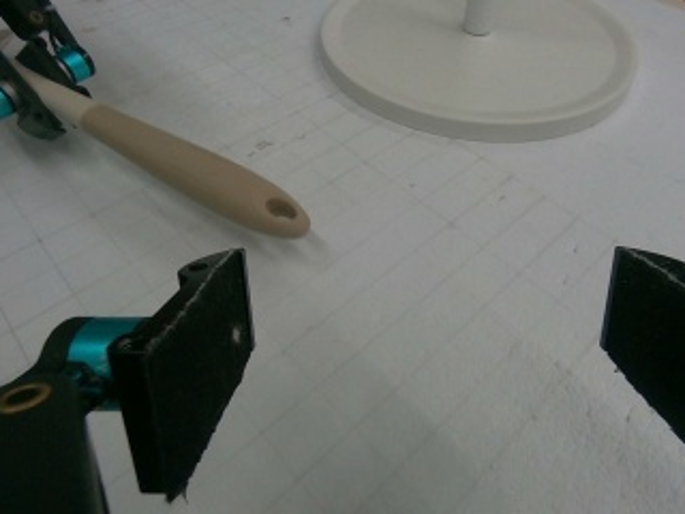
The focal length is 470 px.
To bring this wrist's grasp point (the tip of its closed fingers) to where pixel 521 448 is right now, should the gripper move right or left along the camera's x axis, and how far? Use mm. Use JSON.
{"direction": "right", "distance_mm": 41}

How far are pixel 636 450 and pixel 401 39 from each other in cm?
26.2

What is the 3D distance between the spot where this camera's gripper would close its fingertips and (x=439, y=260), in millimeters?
91

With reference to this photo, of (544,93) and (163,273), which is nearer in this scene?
(163,273)

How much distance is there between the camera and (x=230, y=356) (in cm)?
9.1

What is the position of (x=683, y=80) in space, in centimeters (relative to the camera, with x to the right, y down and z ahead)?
(22.0, -11.4, 28.1)

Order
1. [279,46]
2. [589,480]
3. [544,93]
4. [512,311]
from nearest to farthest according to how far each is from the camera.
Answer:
[589,480], [512,311], [544,93], [279,46]

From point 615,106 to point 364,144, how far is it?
0.489ft

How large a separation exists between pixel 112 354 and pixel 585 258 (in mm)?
190

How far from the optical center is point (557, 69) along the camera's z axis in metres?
0.271

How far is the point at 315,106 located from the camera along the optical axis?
0.897ft

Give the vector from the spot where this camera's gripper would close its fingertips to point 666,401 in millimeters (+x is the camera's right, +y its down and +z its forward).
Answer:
(41, 20, -32)

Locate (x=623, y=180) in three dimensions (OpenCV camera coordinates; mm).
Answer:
(143, -39, 225)

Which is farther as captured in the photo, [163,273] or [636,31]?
[636,31]

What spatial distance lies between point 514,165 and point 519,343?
0.104 meters

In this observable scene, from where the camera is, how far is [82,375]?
0.234ft

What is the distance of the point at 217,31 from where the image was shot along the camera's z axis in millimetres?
335

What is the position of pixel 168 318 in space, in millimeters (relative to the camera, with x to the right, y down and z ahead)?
(-27, 9, 74)

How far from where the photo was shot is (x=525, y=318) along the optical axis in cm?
17.9

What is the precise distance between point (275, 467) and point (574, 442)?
3.88 inches

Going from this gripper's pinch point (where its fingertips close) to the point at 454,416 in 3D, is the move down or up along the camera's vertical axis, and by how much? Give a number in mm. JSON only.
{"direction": "down", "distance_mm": 48}

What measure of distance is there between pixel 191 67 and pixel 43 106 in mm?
102

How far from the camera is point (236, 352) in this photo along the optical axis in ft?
0.310

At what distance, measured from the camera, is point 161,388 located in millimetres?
68

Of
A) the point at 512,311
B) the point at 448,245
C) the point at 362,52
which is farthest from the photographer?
the point at 362,52

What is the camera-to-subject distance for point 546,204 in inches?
8.53
